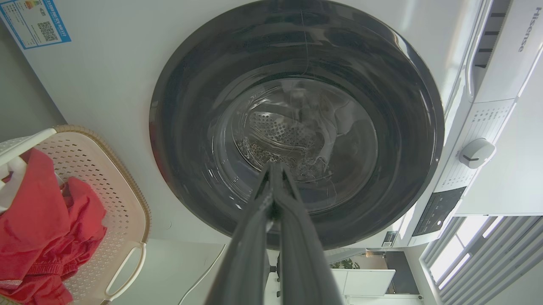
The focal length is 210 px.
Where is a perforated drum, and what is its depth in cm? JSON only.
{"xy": [275, 131], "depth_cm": 40.2}
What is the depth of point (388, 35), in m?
0.259
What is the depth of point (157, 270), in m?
0.743
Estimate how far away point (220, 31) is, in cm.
26.8
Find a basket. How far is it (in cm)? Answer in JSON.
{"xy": [97, 177], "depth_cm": 38.0}
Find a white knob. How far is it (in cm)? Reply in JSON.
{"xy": [477, 153], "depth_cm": 36.5}
